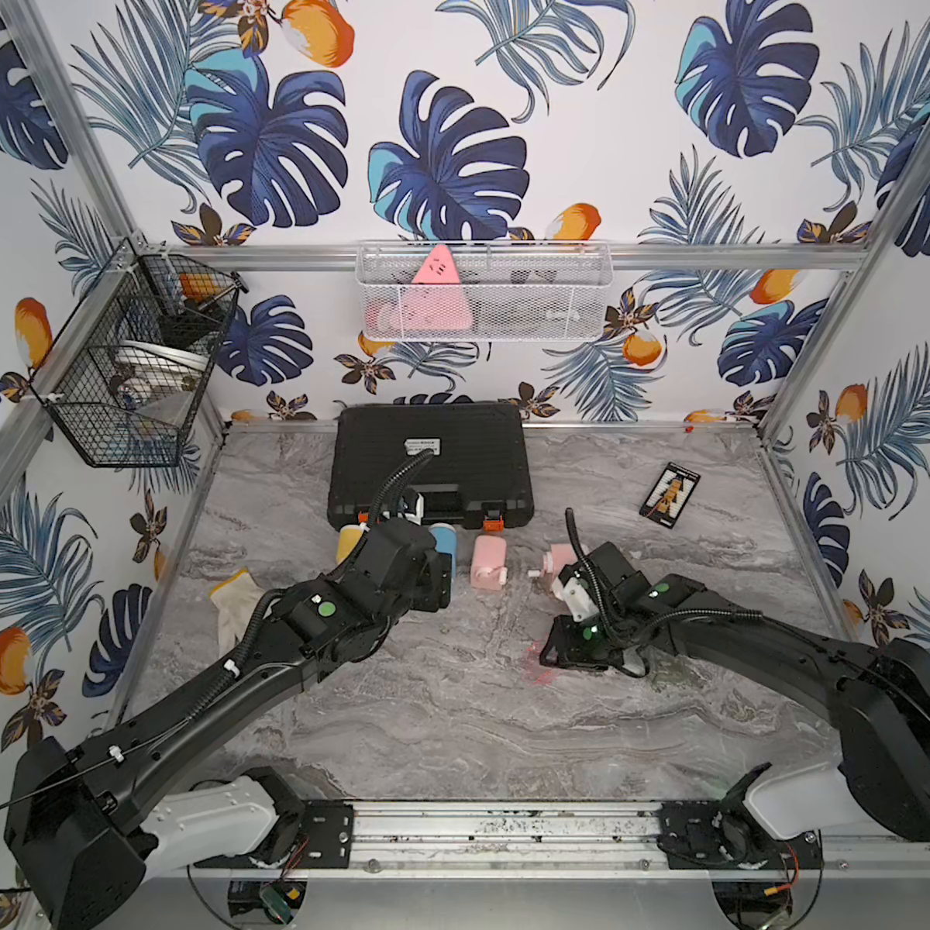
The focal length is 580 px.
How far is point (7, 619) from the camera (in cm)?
69.9
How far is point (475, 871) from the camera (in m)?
0.747
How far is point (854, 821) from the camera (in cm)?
52.2
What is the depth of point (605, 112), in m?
0.797
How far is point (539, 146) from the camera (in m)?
0.832
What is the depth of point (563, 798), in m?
0.796
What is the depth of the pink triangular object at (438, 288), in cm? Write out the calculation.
Real span ≈ 13.2 cm
Edge pixels: (438, 244), (438, 331)
Span in pixels = 331 - 244 = 87 px
Distance from the camera = focal length * real span / span in pixels = 580 * 13.2 / 87 = 88.0 cm
